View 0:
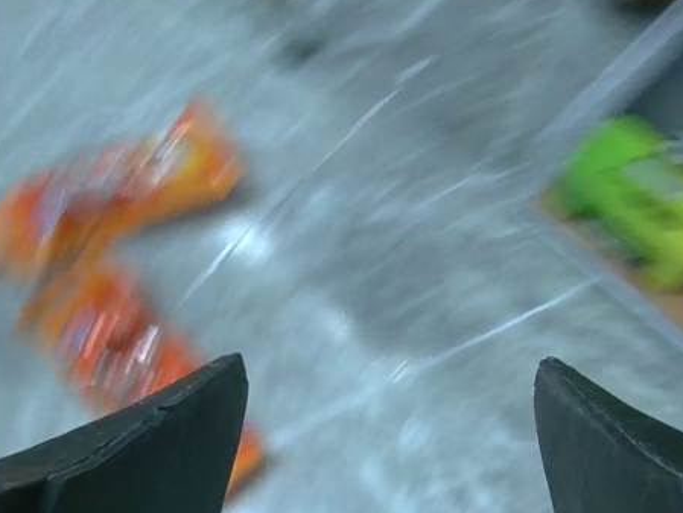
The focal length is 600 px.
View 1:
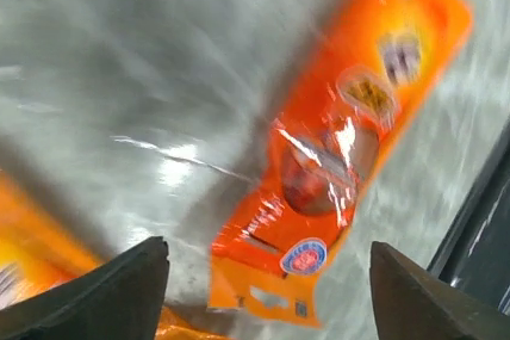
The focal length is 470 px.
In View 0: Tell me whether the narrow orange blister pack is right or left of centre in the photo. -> left
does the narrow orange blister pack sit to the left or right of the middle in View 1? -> right
